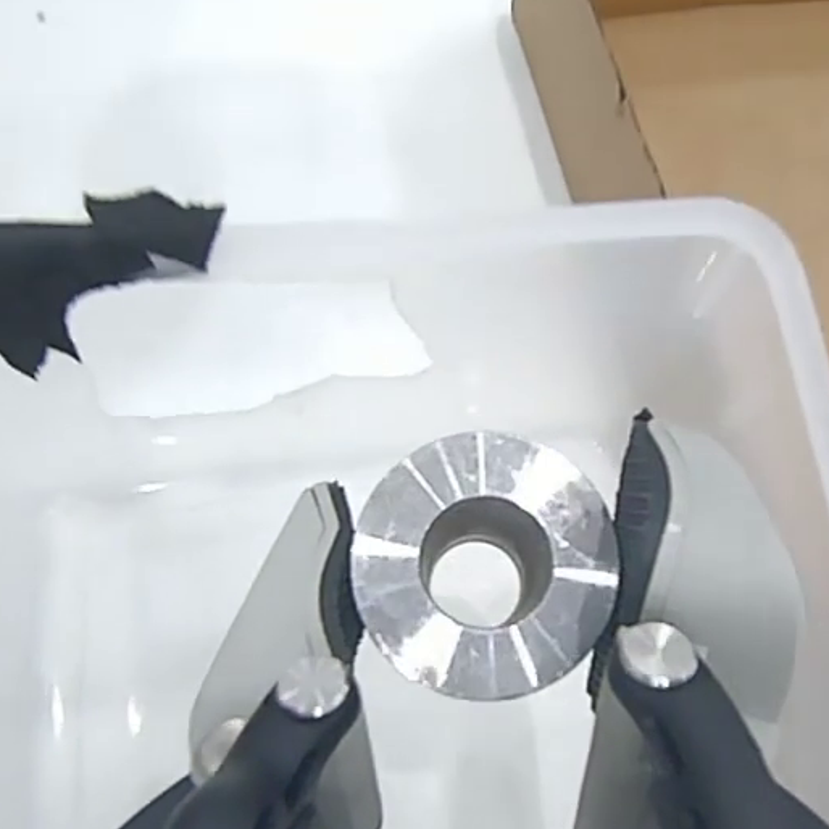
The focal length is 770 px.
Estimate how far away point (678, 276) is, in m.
0.170
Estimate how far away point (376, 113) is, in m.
0.277
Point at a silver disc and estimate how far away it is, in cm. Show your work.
Location: (476, 486)
Opposite edges: (484, 431), (484, 699)
Size in the image = 699 - 431 = 268 px
Real size ≈ 4.0 cm
Distance = focal length * real size / size in the image = 770 * 4.0 / 268 = 11.5 cm
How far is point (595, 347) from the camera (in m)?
0.196
